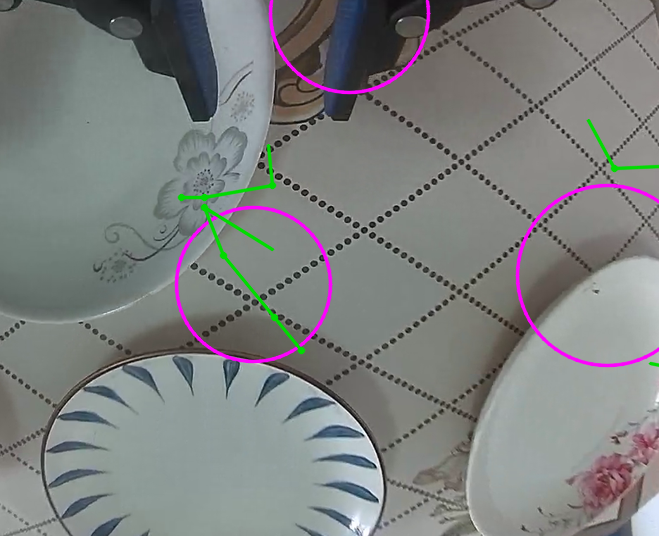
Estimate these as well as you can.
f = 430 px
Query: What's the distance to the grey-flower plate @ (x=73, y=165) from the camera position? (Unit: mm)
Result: 158 millimeters
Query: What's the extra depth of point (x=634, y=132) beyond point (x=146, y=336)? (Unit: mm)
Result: 33 millimeters
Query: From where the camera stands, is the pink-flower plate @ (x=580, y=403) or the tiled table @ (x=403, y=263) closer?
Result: The tiled table
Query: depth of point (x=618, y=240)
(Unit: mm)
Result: 239 millimeters
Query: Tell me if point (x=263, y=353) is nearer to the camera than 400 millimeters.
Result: Yes
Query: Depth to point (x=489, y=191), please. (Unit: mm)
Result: 216 millimeters
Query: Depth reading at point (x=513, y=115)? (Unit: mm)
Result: 212 millimeters
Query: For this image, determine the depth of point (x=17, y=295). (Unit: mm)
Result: 140 millimeters
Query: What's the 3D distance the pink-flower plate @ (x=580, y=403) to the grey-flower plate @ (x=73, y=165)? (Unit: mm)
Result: 332 millimeters
